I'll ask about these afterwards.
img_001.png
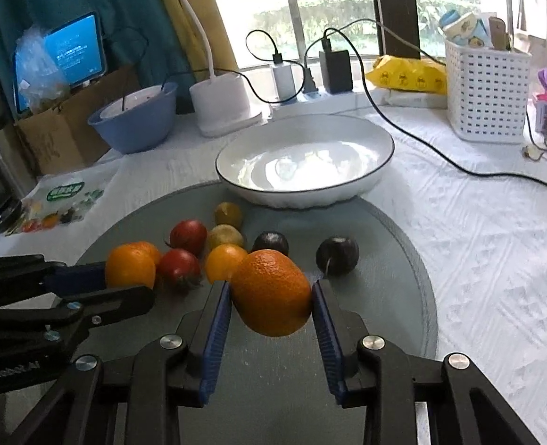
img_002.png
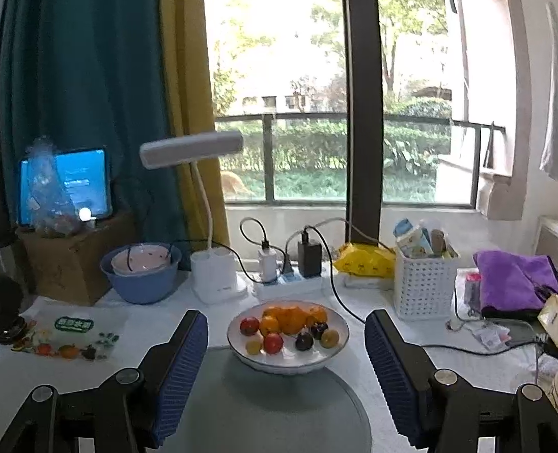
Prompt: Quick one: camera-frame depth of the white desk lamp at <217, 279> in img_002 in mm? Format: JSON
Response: {"value_mm": 608}

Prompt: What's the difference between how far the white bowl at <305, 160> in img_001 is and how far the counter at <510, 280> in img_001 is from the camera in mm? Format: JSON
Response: {"value_mm": 156}

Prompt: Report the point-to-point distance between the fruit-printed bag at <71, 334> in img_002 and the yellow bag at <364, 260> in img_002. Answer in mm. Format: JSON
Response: {"value_mm": 573}

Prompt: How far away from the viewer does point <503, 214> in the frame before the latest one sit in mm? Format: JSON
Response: {"value_mm": 190}

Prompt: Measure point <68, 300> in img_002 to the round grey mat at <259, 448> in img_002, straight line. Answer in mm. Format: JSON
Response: {"value_mm": 491}

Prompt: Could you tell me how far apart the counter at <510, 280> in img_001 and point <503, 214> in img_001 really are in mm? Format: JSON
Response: {"value_mm": 72}

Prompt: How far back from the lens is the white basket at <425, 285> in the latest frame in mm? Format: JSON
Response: {"value_mm": 461}

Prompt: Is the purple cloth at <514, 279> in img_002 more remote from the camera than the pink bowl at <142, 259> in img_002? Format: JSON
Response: {"value": false}

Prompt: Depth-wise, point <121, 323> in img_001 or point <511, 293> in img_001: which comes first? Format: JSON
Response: {"value": "point <511, 293> in img_001"}

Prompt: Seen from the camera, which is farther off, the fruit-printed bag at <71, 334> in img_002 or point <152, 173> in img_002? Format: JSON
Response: {"value": "point <152, 173> in img_002"}

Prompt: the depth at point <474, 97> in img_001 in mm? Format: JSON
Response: {"value_mm": 246}

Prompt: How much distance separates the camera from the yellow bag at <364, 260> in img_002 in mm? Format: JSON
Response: {"value_mm": 600}

